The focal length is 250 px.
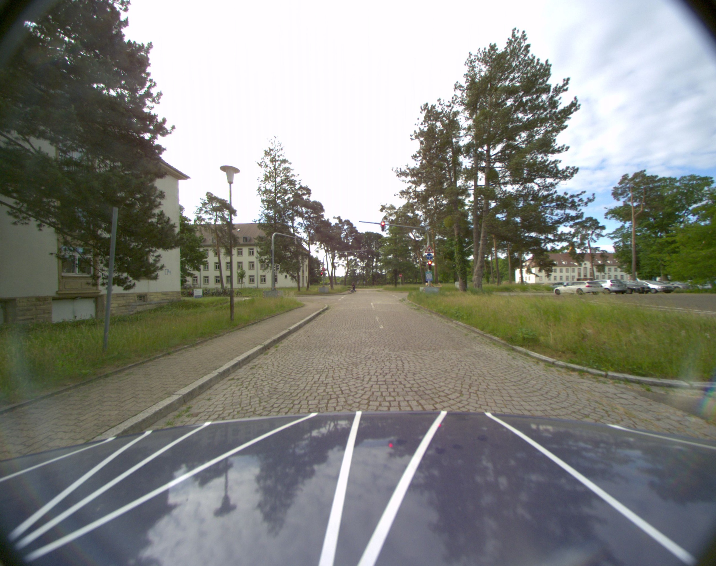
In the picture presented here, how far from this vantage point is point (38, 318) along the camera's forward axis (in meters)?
13.4

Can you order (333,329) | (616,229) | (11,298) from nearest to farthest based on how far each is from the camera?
(333,329) < (11,298) < (616,229)

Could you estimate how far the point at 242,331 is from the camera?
8448 millimetres

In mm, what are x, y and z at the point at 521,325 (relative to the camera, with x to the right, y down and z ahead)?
(4300, 1041, 6663)

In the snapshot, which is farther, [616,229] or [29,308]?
[616,229]

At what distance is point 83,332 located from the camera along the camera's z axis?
7071 millimetres

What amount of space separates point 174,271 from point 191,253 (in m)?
12.6

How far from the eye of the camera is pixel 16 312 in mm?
12594

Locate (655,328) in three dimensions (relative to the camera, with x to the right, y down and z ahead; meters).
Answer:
(6.90, 0.98, 5.86)

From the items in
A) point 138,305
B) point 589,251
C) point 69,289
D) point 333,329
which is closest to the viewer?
point 333,329

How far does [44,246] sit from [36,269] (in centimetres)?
132

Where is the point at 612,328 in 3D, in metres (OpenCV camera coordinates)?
(6.67, 1.11, 6.63)

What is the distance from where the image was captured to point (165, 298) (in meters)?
21.9

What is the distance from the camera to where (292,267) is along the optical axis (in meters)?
35.0

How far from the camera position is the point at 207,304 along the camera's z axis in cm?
2374

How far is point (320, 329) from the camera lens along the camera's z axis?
382 inches

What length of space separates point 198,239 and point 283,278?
2905 cm

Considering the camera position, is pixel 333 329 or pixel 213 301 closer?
pixel 333 329

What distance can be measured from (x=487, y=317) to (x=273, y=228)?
3499 centimetres

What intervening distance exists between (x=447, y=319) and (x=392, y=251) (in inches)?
1701

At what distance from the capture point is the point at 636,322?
6149mm

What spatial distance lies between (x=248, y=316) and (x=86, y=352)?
592cm

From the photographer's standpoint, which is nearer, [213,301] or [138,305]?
[138,305]
